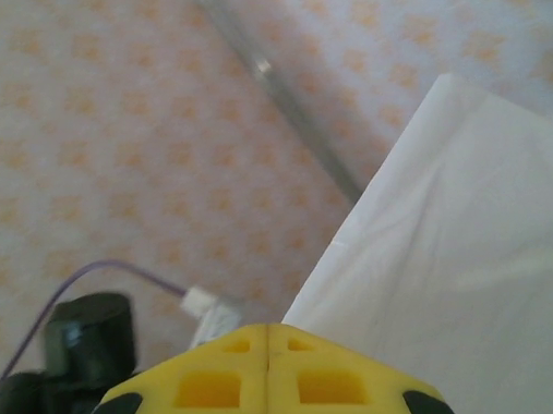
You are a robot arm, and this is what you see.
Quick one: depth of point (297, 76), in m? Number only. 0.875
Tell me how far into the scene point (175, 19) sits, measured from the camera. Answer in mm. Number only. 796
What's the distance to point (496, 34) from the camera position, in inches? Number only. 21.8
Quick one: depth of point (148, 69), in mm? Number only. 773
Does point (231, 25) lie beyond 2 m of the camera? No.
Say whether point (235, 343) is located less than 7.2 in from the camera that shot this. Yes.
